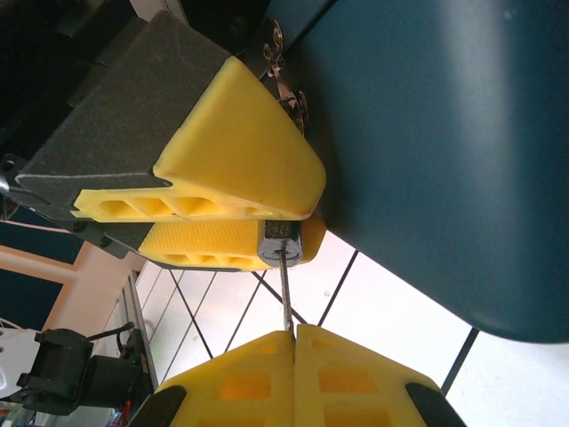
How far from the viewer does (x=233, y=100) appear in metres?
0.080

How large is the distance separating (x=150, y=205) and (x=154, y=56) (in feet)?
0.121

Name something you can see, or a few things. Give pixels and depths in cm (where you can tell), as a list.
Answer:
- padlock (281, 243): 9.3 cm
- blue box (427, 133): 5.5 cm
- thin key (284, 299)

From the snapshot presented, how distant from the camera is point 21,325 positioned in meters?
0.692

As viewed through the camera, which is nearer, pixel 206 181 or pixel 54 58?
pixel 206 181

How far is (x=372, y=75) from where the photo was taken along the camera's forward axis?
65mm

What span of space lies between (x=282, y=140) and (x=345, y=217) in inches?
1.16

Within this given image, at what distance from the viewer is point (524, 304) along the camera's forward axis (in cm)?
4.7

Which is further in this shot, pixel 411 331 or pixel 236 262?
pixel 411 331

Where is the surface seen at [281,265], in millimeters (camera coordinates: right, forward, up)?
(-1, 104, -14)

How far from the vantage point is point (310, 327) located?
89 mm

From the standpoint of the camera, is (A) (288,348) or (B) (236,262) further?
(B) (236,262)

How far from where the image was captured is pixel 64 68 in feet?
0.315

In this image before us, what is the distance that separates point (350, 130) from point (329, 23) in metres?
0.023

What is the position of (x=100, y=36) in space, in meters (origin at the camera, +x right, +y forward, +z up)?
(-0.053, 0.100, 0.052)

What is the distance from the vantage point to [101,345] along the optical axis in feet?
2.295

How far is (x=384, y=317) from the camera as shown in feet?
0.720

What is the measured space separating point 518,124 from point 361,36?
0.034 m
